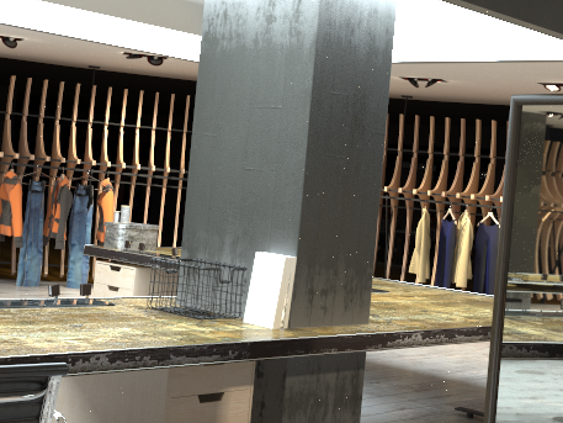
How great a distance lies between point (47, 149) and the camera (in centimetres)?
3042

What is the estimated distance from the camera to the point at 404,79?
12.2 m

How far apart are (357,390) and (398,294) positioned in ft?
6.82

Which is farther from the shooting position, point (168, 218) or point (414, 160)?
point (168, 218)

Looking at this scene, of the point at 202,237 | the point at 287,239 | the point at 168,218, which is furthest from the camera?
the point at 168,218

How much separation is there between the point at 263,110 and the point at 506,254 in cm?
201

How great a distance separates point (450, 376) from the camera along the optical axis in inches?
358

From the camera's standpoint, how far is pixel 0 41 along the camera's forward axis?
12.3m

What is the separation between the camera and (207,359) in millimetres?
4779

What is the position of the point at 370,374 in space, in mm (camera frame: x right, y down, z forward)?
(722, 1316, 8897)

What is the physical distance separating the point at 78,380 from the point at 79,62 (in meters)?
8.84

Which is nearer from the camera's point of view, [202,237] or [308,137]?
[308,137]

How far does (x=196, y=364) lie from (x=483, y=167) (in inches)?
665

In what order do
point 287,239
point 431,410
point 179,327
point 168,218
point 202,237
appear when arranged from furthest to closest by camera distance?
point 168,218 → point 431,410 → point 202,237 → point 287,239 → point 179,327

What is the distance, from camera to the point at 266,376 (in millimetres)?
5691

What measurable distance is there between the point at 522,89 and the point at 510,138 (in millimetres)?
8242

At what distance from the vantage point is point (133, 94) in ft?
67.3

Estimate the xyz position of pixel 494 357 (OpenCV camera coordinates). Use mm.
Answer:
(819, 558, 4185)

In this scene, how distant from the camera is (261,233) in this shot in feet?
18.9

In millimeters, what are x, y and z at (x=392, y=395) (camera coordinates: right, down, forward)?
(816, 1344, 8051)

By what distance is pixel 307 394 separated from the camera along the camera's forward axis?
5726 mm

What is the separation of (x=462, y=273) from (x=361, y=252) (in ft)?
23.3

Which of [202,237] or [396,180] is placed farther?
[396,180]
